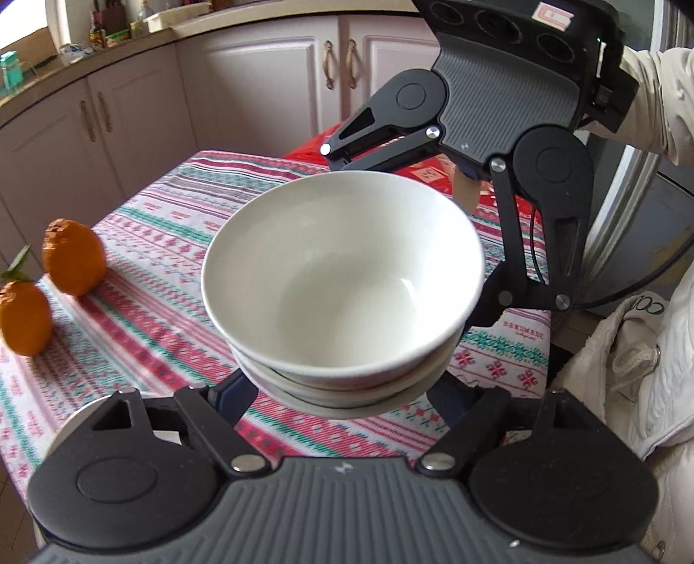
Operator: What distance is there between the spot at pixel (114,408) and the spot at pixel (211,295)?
(A) 12 cm
(B) 8 cm
(C) 5 cm
Robot: C
Operator: From the camera, how far is the spot at pixel (552,51)?
(A) 9 cm
(B) 3 cm
(C) 2 cm
(D) 5 cm
Robot: A
Operator: distance camera the spot at pixel (171,49)
(A) 76 cm
(B) 37 cm
Robot: A
Operator: What's the spatial distance between the spot at pixel (239,119) and the spot at pixel (552,51)?
(A) 52 cm
(B) 108 cm
(C) 75 cm
(D) 156 cm
Robot: B
Operator: How far into the scene is the spot at pixel (114,408), counting from the camera?
(A) 4 cm
(B) 12 cm
(C) 7 cm
(D) 3 cm
Robot: C
Operator: Where along the depth axis is the spot at pixel (211,295), counting from the camera?
(A) 24 cm
(B) 11 cm
Robot: B
Operator: Between the spot at pixel (239,119) and the spot at pixel (288,374), which is nearer the lens?
(A) the spot at pixel (239,119)
(B) the spot at pixel (288,374)
Robot: B
Operator: please estimate depth for the spot at pixel (545,73)
(A) 5 cm
(B) 2 cm
(C) 1 cm
(D) 11 cm
Robot: D
